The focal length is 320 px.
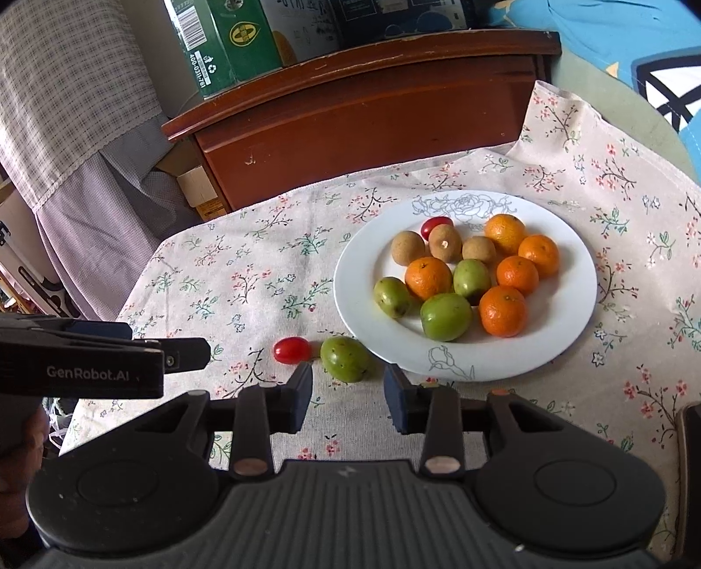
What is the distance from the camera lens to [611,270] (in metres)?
0.196

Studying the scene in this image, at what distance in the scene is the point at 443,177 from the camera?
35.0cm

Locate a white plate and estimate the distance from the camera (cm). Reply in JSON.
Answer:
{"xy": [569, 315], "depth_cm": 17.4}

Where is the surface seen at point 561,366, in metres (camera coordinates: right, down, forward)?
(0.129, 0.043, 0.161)

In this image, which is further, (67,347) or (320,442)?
(320,442)

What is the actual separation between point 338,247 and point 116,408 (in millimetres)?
269

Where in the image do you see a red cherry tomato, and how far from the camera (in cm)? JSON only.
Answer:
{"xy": [292, 350], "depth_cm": 21.9}

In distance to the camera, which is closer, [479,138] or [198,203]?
[479,138]

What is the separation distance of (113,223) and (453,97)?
59.6 cm

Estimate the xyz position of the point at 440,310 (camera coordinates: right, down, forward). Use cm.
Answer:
(5.5, 1.0, 18.7)

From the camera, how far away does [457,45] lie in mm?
249

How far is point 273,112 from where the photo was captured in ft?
1.086

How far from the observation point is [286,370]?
22.6 centimetres

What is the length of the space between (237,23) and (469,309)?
0.357m

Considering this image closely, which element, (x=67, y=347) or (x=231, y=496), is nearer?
(x=231, y=496)

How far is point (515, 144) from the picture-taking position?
33.1 centimetres

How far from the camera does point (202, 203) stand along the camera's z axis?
559 millimetres

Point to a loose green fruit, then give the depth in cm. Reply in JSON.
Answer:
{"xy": [345, 359], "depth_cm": 19.3}

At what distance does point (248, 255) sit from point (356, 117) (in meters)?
0.200

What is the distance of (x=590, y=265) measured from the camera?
0.191m
